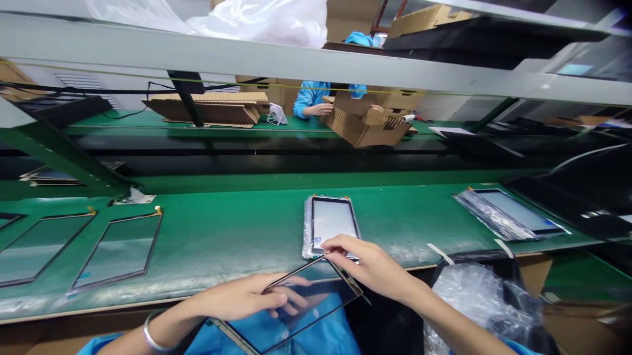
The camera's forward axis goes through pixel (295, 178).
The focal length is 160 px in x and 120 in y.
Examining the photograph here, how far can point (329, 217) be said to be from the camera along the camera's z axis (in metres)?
0.436

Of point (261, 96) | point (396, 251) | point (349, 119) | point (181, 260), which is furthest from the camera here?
point (261, 96)

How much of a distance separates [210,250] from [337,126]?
105.2cm

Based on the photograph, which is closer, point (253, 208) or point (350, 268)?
point (350, 268)

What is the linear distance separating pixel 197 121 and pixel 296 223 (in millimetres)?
941

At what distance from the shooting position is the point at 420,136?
1196 mm

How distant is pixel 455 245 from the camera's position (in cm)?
46.0

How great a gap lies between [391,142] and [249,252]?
102.8 centimetres

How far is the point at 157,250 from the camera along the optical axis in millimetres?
375

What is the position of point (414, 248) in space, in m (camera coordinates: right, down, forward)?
(0.328, 0.256, 0.435)

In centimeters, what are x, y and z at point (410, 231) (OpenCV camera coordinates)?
(35.1, 21.5, 48.3)

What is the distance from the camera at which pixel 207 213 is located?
0.471 metres

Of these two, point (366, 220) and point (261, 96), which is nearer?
point (366, 220)

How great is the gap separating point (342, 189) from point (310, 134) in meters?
0.735

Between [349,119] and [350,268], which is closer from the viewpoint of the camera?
[350,268]

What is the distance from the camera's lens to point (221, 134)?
1000 millimetres

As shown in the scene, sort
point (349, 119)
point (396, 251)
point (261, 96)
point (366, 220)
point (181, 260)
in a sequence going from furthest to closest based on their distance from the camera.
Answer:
1. point (261, 96)
2. point (349, 119)
3. point (366, 220)
4. point (396, 251)
5. point (181, 260)

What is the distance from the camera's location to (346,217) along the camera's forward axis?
0.442 m

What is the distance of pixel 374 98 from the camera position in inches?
48.49

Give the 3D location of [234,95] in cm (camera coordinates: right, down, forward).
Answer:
(-36.7, -66.3, 93.8)

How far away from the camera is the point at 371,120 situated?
1033 millimetres

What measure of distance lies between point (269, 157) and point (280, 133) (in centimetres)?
31.9

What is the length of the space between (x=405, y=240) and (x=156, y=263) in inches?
25.04
